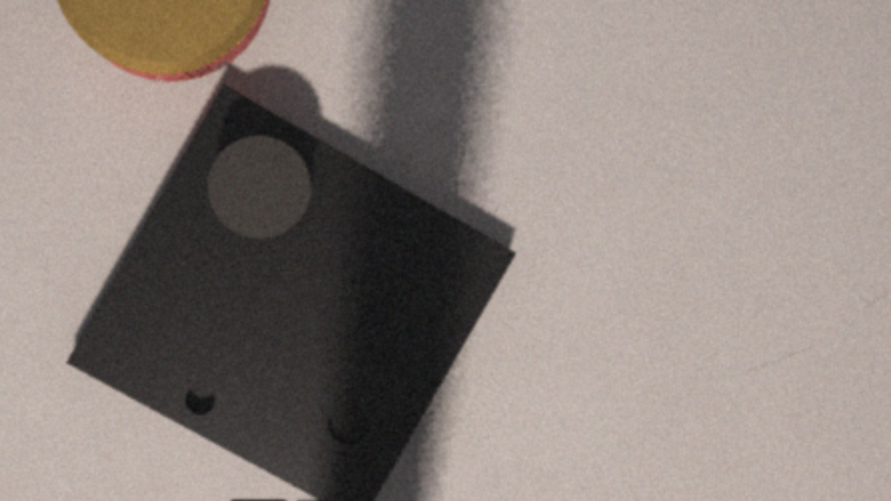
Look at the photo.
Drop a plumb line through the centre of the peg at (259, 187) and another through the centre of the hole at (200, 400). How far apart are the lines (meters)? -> 0.092
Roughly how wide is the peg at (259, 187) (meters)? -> 0.039
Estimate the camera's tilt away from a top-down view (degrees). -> 9
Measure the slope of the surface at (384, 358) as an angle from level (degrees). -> 0
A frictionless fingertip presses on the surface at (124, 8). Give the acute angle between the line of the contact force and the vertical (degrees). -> 0
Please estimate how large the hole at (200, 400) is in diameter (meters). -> 0.012
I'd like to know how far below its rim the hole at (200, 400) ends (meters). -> 0.008
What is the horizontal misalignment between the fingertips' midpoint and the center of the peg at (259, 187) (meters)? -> 0.049
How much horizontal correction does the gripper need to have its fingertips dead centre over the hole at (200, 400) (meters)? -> 0.057
